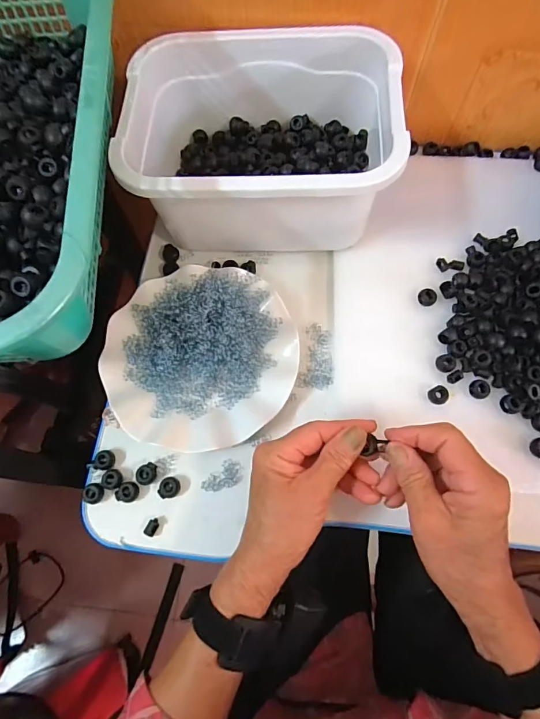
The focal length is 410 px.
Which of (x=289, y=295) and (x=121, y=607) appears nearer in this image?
(x=289, y=295)

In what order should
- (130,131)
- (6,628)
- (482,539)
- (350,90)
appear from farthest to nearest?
(6,628) > (350,90) > (130,131) > (482,539)

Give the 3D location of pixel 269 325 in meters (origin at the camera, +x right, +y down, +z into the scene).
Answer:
(-0.001, -0.033, 0.404)

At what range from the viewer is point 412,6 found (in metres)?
0.390

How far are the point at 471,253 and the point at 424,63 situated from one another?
205 mm

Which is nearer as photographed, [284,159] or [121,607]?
[284,159]

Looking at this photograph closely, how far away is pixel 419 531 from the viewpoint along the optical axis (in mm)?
273

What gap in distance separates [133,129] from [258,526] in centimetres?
35.4

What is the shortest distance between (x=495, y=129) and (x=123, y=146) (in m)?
0.423

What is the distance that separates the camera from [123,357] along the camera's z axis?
40.0 centimetres

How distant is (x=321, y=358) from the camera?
0.411 metres

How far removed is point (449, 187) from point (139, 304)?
37.0 centimetres

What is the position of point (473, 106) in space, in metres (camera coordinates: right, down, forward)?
(0.227, -0.283, 0.462)

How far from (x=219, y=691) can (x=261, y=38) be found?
0.550 m

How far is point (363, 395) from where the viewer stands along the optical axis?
39.6 centimetres

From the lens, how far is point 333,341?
41.6cm

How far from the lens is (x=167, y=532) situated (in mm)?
361

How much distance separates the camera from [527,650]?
25.7 centimetres

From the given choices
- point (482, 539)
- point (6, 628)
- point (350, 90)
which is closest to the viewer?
point (482, 539)

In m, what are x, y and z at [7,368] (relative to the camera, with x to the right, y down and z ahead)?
(-0.300, 0.010, 0.472)

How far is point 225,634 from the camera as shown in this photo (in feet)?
0.919

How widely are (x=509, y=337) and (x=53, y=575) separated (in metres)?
1.002
